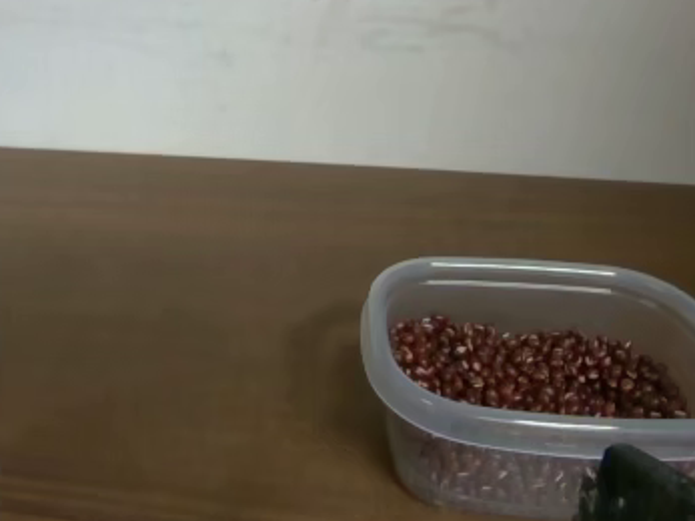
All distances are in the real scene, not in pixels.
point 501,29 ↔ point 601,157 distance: 15.9 centimetres
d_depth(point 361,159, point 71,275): 19.3 centimetres
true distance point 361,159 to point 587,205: 20.6 centimetres
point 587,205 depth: 59.0 centimetres
